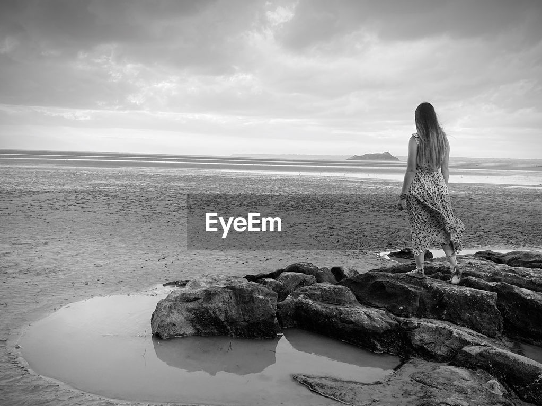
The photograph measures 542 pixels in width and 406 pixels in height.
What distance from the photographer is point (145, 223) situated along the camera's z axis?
48.3 feet

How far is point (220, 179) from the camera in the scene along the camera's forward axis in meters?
36.7

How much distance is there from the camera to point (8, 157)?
77220mm

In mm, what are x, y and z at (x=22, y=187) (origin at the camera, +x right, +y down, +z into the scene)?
(-14612, -900, 25361)

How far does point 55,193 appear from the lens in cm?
2262

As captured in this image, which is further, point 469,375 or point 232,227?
point 232,227

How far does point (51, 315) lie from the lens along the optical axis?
643cm

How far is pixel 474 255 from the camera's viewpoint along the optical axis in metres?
9.74

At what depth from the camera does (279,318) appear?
6278 mm

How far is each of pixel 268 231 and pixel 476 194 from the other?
60.7 ft

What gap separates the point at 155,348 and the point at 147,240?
697cm

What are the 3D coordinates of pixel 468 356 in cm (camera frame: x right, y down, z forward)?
(224, 175, 459)

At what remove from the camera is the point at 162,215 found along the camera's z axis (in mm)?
16424

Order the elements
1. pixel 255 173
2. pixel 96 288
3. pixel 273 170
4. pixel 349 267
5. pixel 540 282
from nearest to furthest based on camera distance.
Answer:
1. pixel 540 282
2. pixel 96 288
3. pixel 349 267
4. pixel 255 173
5. pixel 273 170

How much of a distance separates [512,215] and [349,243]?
10.4 meters

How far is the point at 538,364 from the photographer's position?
4.20m

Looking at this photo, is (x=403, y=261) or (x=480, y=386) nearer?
(x=480, y=386)

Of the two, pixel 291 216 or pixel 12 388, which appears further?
pixel 291 216

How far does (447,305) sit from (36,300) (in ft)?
21.3

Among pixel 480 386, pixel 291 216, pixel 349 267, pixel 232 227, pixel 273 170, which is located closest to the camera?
pixel 480 386

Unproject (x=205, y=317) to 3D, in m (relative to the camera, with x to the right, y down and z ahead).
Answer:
(-0.94, 1.65, 5.98)

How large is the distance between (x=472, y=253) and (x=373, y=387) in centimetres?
813

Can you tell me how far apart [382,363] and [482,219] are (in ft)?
45.3
